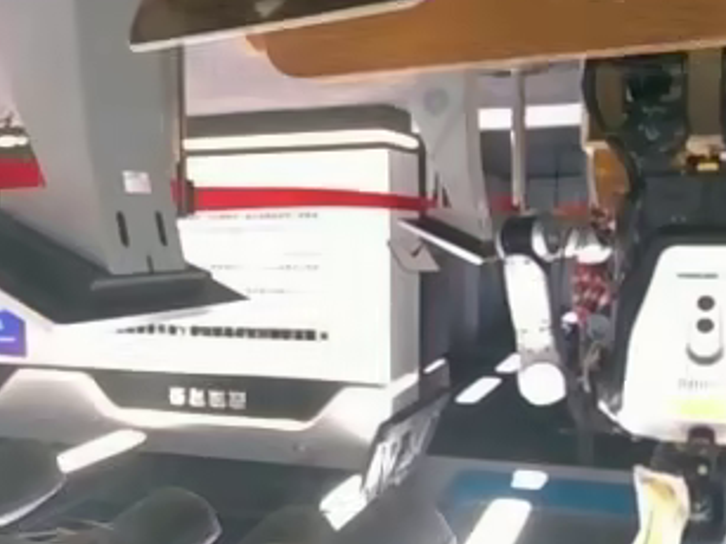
pixel [332, 1] or pixel [407, 29] in front: Pixel [332, 1]
real distance pixel [407, 29] to pixel [724, 93]: 206.7 centimeters
pixel [724, 93] z-depth: 215.7 centimeters
camera range to pixel [455, 53]: 22.8 centimeters
d(pixel [455, 53], pixel [332, 1]): 6.7 centimeters
